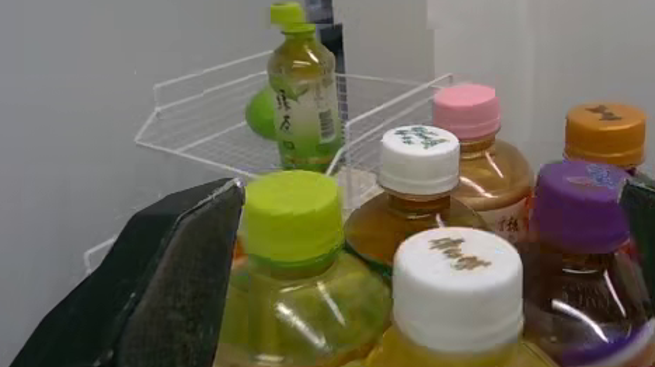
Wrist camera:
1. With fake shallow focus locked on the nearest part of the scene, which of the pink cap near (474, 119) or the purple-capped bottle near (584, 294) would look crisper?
the purple-capped bottle
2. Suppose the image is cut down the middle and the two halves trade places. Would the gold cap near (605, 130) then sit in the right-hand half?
no
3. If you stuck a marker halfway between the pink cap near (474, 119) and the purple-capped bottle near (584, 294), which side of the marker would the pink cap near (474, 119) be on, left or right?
left
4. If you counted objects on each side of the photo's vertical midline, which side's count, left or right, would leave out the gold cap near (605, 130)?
left
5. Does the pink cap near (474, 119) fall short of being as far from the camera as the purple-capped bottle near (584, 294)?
no
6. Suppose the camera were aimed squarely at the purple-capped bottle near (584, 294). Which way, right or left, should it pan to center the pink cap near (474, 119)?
left
